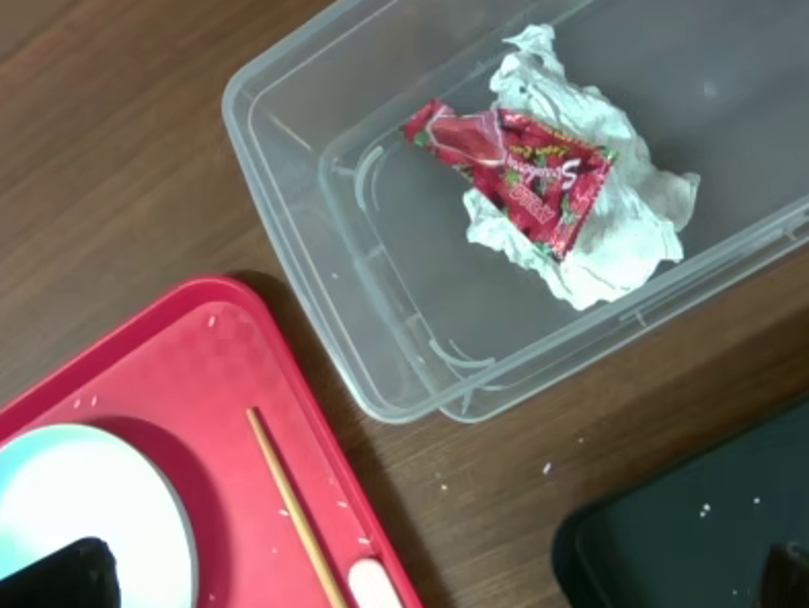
need to line the fingers up with the black tray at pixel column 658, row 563, which way, left or right? Answer: Going by the photo, right.
whats the distance to the red wrapper from the gripper fingers
Round it. Answer: About 10 inches straight-line.
Distance from the jaw tips to the black tray along the approach axis? Round it. Answer: I'd say 7 inches.
